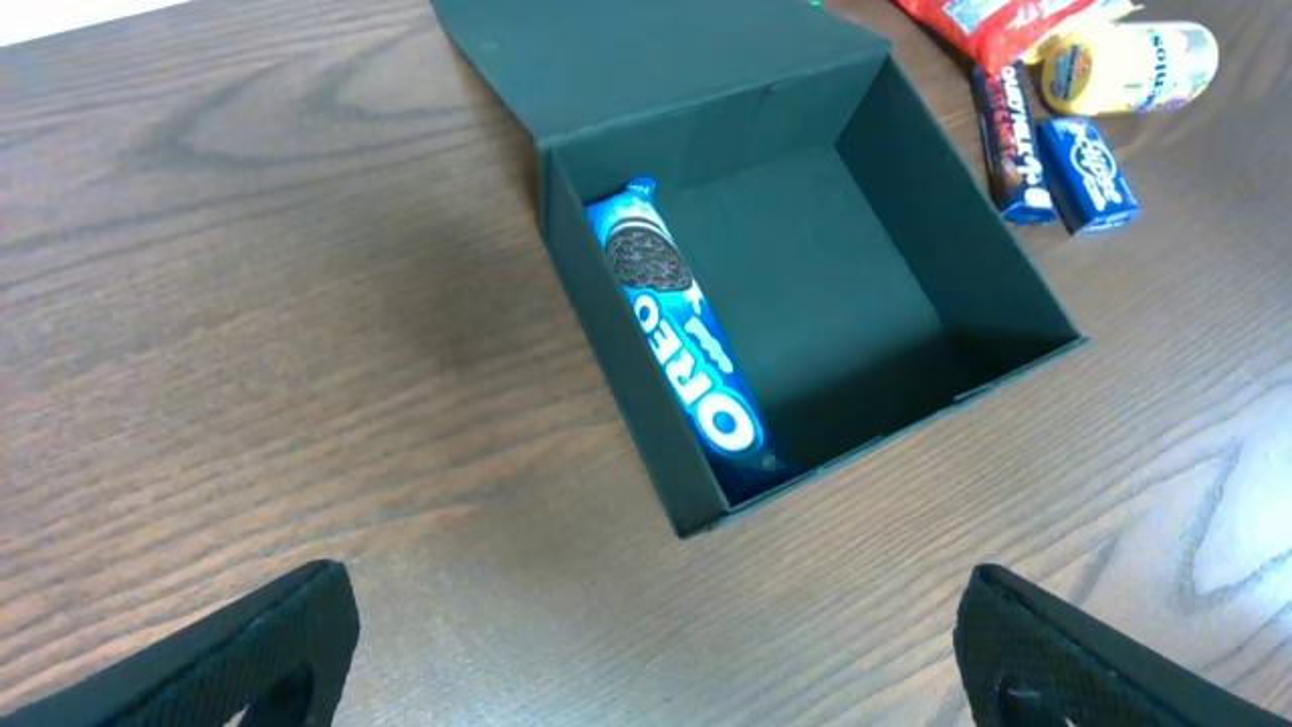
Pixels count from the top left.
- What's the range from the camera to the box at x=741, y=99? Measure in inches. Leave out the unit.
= 13.3
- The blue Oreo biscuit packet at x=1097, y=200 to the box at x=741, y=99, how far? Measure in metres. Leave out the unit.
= 0.245
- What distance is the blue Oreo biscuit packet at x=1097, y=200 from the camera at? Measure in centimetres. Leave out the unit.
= 40.6
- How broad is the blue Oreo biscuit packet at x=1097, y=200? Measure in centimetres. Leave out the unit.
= 4.3
